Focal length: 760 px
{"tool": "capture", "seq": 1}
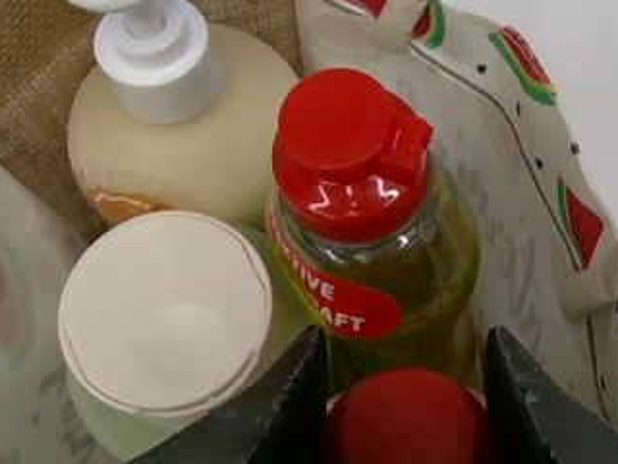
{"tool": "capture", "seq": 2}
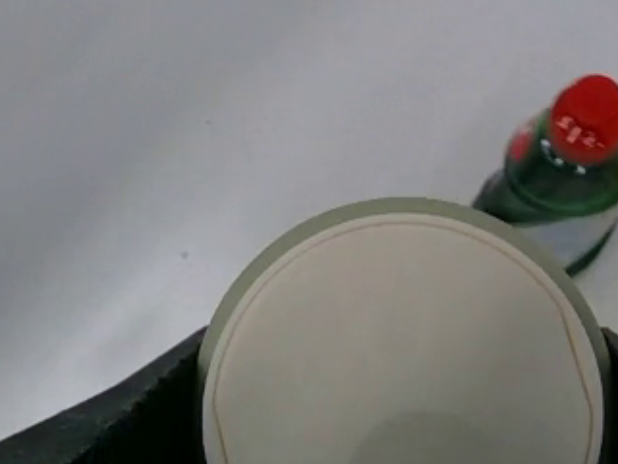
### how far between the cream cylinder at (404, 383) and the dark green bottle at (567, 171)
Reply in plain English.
The real-world distance between the cream cylinder at (404, 383) and the dark green bottle at (567, 171) is approximately 0.210 m.

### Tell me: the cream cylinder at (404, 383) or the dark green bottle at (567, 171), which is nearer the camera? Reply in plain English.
Between the cream cylinder at (404, 383) and the dark green bottle at (567, 171), the one that comes first in depth is the cream cylinder.

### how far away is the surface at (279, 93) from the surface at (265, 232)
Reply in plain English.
The distance from the surface at (265, 232) to the surface at (279, 93) is 0.097 m.

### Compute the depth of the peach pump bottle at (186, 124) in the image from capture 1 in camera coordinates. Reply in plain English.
The depth at the peach pump bottle at (186, 124) in the image from capture 1 is 0.221 m.

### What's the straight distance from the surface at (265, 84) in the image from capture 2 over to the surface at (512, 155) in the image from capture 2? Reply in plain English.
A straight line from the surface at (265, 84) in the image from capture 2 to the surface at (512, 155) in the image from capture 2 would be 0.247 m long.

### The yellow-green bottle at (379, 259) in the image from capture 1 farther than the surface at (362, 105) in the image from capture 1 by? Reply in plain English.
The camera's distance to the yellow-green bottle at (379, 259) in the image from capture 1 is greater than its distance to the surface at (362, 105) in the image from capture 1 by 0.021 m.

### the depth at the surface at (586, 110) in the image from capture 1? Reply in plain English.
Measured from the camera, the surface at (586, 110) in the image from capture 1 is 0.364 m away.

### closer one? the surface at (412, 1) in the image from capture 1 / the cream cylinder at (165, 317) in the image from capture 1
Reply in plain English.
Of the two, the surface at (412, 1) in the image from capture 1 and the cream cylinder at (165, 317) in the image from capture 1, the one nearest the camera is the cream cylinder at (165, 317) in the image from capture 1.

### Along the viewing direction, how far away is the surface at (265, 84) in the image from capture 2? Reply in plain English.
The camera's distance to the surface at (265, 84) in the image from capture 2 comes out to 0.521 m.

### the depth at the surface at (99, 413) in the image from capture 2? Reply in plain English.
The surface at (99, 413) in the image from capture 2 is at a depth of 0.104 m.

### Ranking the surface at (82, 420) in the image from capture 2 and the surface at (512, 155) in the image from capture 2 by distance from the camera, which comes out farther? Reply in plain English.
Of the pair the surface at (82, 420) in the image from capture 2 and the surface at (512, 155) in the image from capture 2, the one farther out is the surface at (512, 155) in the image from capture 2.

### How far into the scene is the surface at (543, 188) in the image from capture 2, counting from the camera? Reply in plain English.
The surface at (543, 188) in the image from capture 2 has a depth from the camera of 0.299 m.

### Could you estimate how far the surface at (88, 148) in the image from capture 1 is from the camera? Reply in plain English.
Looking through the camera, the surface at (88, 148) in the image from capture 1 is about 0.235 m away.

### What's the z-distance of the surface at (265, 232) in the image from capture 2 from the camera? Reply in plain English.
From where the picture was taken, the surface at (265, 232) in the image from capture 2 is about 0.489 m away.

